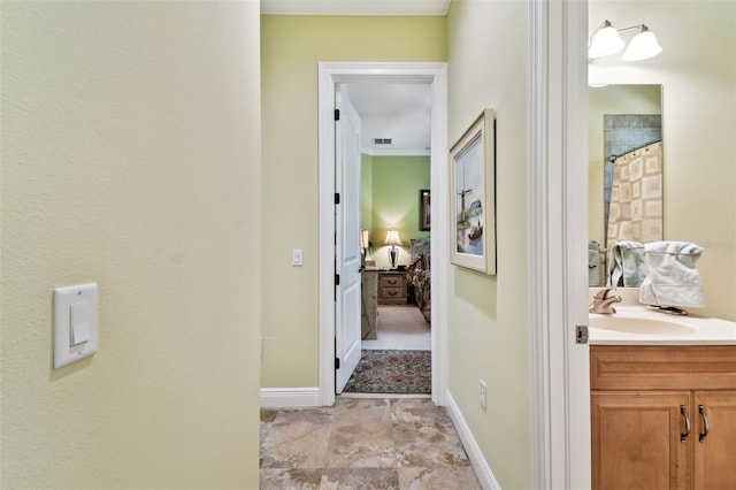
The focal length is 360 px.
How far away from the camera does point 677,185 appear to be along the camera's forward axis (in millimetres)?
1878

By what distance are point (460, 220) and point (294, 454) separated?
5.24 ft

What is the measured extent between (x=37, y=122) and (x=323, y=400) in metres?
2.43

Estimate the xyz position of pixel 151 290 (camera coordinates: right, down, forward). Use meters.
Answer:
(-0.41, 0.09, 0.67)

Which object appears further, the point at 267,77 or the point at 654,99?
the point at 267,77

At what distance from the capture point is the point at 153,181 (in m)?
0.68

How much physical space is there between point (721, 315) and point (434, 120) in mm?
1927

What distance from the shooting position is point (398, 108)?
453 cm

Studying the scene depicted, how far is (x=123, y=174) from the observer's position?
1.96 feet

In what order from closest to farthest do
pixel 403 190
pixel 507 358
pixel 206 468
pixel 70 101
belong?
1. pixel 70 101
2. pixel 206 468
3. pixel 507 358
4. pixel 403 190

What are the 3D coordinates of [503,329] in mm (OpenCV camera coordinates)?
(563, 352, 1483)

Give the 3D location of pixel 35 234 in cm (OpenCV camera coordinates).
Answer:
(-41, -1, 44)

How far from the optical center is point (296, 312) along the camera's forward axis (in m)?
2.54

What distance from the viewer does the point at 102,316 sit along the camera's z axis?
1.83 feet

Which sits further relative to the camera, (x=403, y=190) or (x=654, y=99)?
(x=403, y=190)

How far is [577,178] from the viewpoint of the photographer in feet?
3.68

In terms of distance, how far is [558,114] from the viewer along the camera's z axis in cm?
112

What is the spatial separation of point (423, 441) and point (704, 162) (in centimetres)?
208

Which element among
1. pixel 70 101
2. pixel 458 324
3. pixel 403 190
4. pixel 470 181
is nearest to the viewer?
pixel 70 101

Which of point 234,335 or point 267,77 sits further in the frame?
point 267,77

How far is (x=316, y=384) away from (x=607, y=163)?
7.61ft

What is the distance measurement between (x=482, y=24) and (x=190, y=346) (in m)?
1.90

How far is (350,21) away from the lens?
256 centimetres
